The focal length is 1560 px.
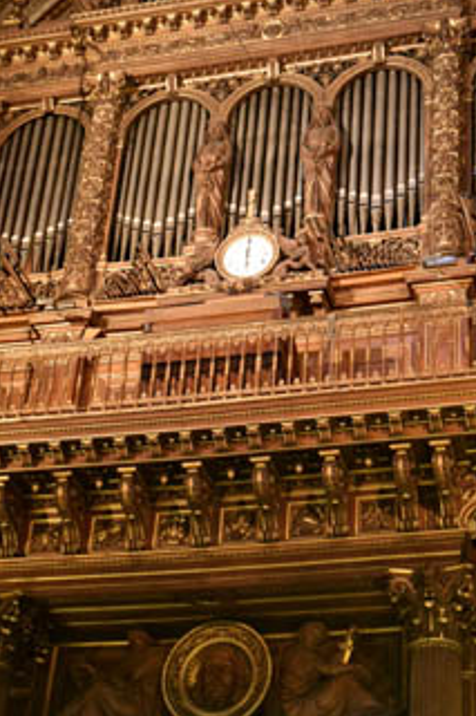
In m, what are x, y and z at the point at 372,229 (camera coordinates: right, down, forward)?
(1.11, -1.06, 12.93)

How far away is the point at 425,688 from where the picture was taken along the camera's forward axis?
34.5 feet

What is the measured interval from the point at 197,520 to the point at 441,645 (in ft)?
6.92

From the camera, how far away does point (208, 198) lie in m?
13.4

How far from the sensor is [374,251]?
1274 centimetres

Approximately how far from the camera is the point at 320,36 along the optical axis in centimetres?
1431

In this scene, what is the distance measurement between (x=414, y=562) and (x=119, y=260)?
412cm

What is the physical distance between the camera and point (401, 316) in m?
11.3

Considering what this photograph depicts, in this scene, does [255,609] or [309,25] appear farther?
[309,25]

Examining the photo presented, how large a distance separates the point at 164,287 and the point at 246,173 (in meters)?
1.33

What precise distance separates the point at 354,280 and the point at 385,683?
10.8 feet

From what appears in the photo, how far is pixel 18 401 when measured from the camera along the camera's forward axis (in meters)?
11.9

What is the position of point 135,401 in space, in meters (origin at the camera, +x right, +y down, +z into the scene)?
(-0.74, 0.32, 11.30)

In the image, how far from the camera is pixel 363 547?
36.7 ft

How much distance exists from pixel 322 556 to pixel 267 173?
12.5 feet

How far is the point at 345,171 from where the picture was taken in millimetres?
13378

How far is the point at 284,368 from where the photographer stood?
454 inches

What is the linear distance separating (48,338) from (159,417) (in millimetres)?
2228

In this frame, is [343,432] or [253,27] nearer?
[343,432]

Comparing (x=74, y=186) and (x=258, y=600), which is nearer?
(x=258, y=600)

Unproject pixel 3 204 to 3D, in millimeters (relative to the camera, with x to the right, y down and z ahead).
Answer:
(-2167, -1413, 14461)
